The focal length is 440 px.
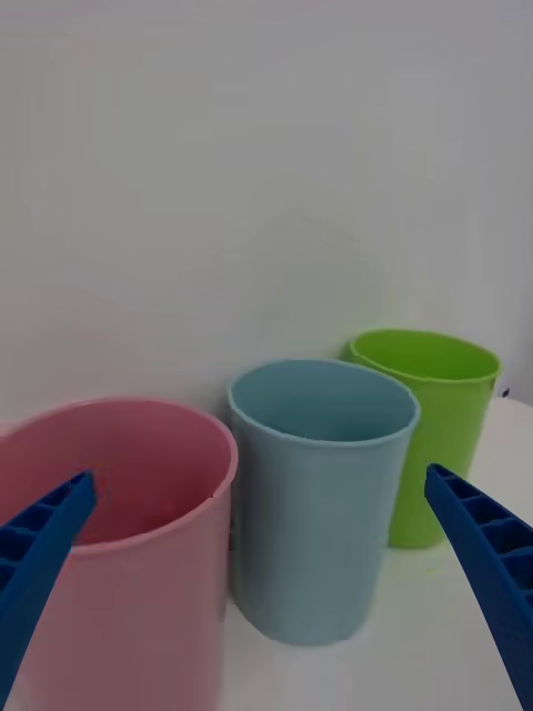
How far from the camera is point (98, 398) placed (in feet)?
1.167

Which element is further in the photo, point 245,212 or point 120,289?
point 245,212

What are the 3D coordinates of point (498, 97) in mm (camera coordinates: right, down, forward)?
(301, -337, 558)

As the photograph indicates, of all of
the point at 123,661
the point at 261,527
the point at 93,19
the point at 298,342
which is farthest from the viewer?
the point at 298,342

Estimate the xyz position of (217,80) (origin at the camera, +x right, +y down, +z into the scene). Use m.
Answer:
(-0.038, -0.220, 0.344)

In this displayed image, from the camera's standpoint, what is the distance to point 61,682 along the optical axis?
25.3 centimetres

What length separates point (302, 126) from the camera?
1.313 feet

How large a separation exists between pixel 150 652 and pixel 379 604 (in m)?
0.266

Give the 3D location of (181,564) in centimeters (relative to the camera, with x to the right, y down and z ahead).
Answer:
(-4.7, 11.7, 24.6)

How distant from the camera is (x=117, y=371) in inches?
14.17

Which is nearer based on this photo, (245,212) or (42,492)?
(42,492)

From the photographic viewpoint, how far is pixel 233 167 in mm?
370

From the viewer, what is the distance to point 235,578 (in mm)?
425

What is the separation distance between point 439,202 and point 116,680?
0.580 meters

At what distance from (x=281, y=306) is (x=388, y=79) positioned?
0.844ft

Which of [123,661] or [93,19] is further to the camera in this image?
[93,19]

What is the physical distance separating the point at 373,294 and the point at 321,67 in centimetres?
24.9

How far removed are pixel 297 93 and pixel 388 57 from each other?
12.6 centimetres

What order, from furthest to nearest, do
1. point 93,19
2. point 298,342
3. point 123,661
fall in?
1. point 298,342
2. point 93,19
3. point 123,661

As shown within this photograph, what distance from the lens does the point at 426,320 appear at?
62.8 cm

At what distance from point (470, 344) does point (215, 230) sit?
1.112 feet

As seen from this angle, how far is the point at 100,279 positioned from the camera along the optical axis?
330 mm

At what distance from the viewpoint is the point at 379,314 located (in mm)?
555
